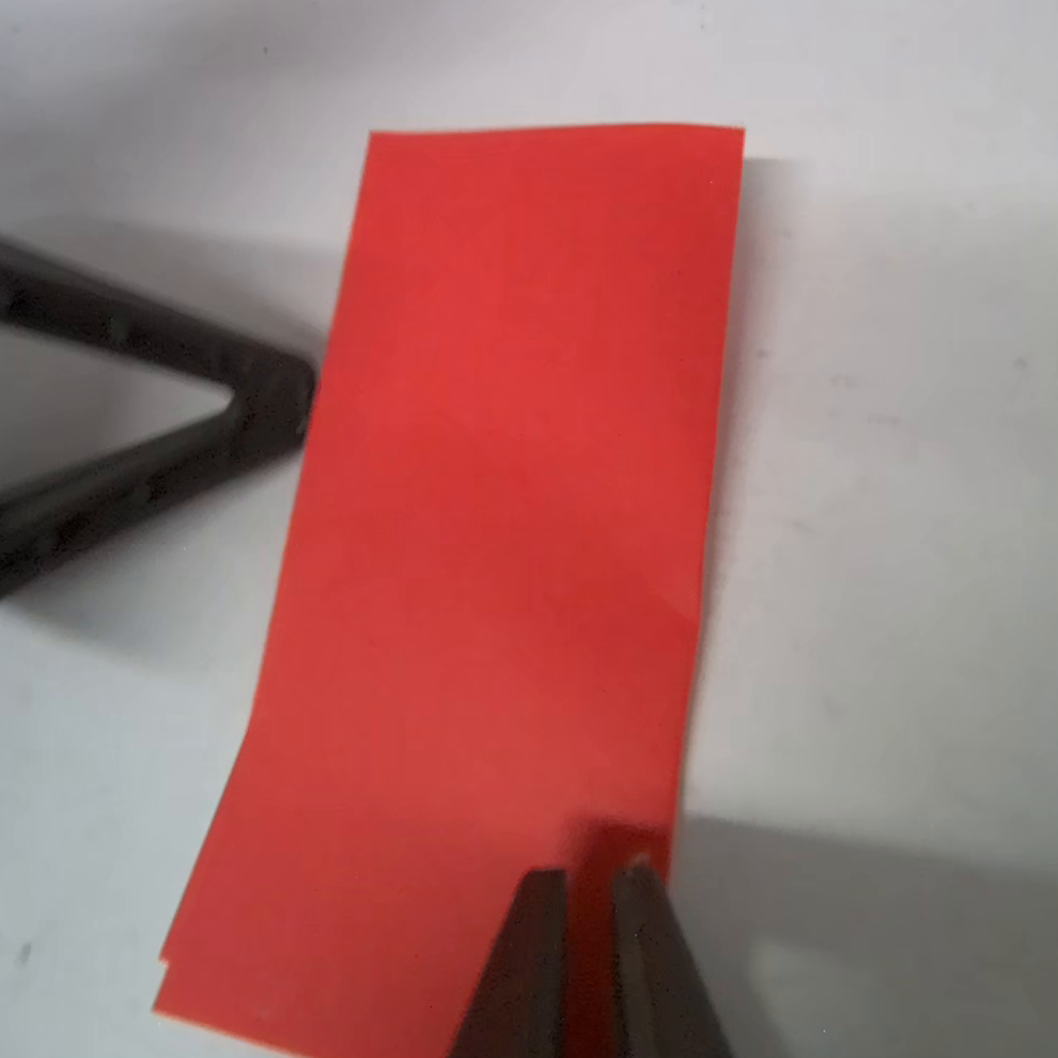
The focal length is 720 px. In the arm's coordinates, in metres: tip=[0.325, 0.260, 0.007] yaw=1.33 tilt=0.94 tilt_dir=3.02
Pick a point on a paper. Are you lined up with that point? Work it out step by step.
Paper: at (473, 690)
Spot straight below the gripper: (588, 903)
Error right in the image ≈ -0.018 m
Error up in the image ≈ 0.027 m
Image right, in the arm's axes = (cos(yaw), sin(yaw)) = (cos(1.33), sin(1.33)) = (0.238, 0.971)
Image up, in the arm's axes = (-sin(yaw), cos(yaw)) = (-0.971, 0.238)
Move = error right * image right + error up * image up = -0.018 * (0.238, 0.971) + 0.027 * (-0.971, 0.238) = (-0.031, -0.011) m
New position = tip + move = (0.325, 0.260) + (-0.031, -0.011) = (0.294, 0.249) m
Distance to move = sqrt((-0.031)^2 + (-0.011)^2) = 0.033 m
Lined up (within 0.02 m)? 0.033 >= 0.02, so no
